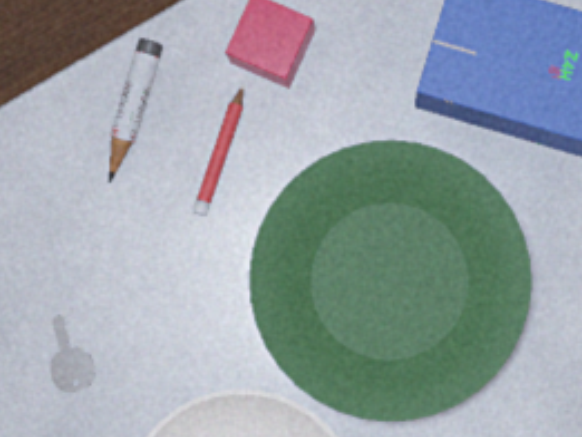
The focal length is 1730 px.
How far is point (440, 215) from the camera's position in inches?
41.37

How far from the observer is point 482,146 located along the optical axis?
105.8 cm

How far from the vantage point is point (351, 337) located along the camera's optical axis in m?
1.05

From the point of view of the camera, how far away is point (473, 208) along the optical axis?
3.419 feet

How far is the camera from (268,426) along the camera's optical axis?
1.04 meters

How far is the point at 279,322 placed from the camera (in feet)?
3.42

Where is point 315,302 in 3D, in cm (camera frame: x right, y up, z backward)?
(1.5, -5.1, -105.3)

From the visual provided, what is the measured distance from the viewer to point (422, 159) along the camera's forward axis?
3.417 ft

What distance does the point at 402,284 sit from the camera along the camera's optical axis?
105.0cm

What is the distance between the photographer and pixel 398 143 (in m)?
1.04
